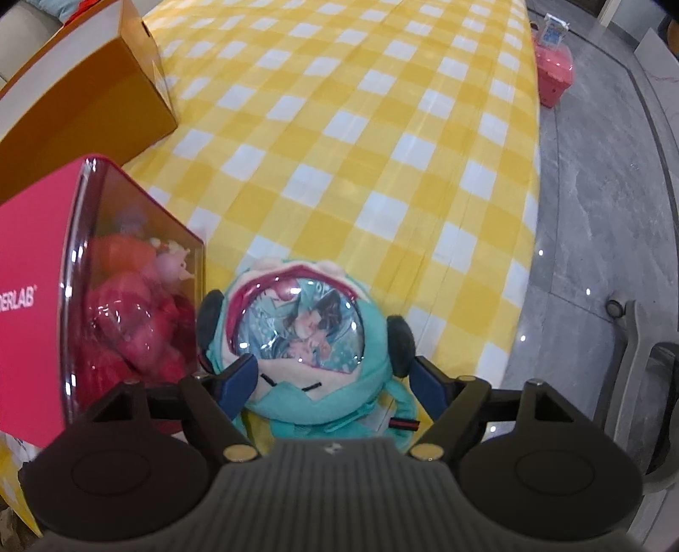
Work out how far pixel x=188, y=491 is from the camera's viewpoint. -> 4.7 centimeters
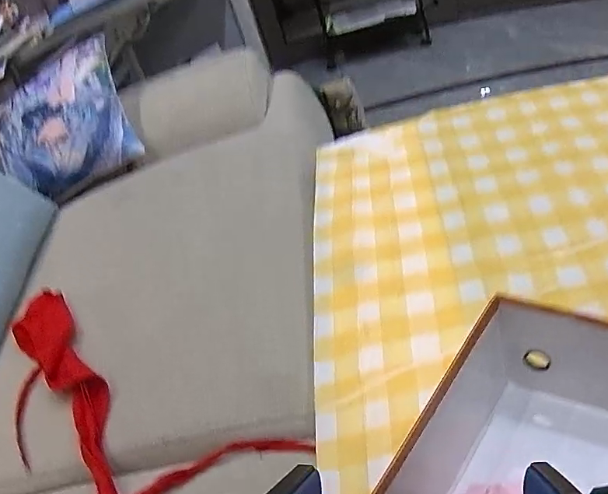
Work out how far pixel x=588, y=351 is from the camera's viewpoint. -> 38.5 centimeters
